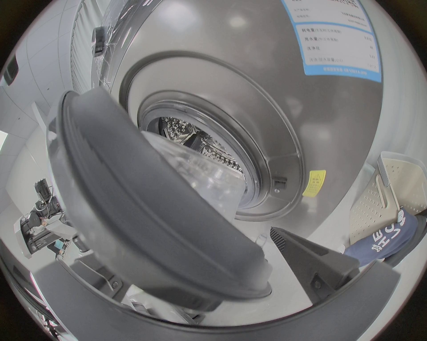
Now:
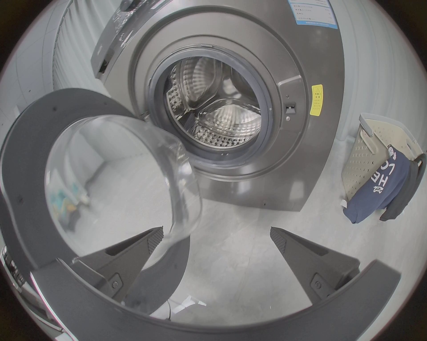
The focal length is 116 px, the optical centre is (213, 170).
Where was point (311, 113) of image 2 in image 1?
[304, 194]
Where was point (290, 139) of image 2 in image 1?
[279, 205]
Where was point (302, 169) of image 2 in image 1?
[293, 226]
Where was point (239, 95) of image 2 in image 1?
hidden
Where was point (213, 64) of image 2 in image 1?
hidden
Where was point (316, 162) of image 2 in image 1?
[308, 225]
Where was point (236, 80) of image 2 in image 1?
hidden
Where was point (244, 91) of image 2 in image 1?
hidden
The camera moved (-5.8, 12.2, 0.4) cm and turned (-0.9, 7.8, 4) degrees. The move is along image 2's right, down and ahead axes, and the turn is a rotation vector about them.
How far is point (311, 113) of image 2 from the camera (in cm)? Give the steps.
Same point in image 1: (304, 194)
Lens distortion: too large to triangulate
Depth ≈ 15.3 cm
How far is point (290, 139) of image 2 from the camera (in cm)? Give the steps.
Same point in image 1: (279, 205)
Lens distortion: too large to triangulate
Depth ≈ 21.6 cm
